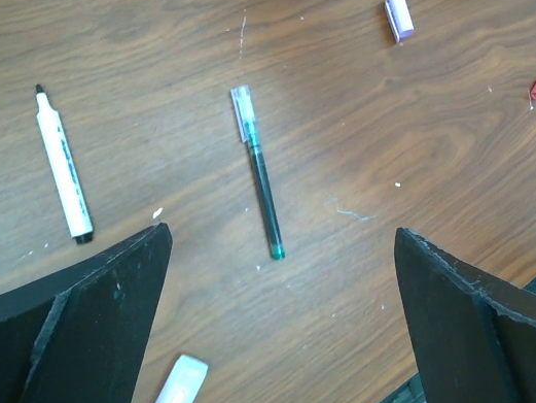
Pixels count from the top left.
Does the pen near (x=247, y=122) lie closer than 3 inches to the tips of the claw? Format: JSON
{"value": false}

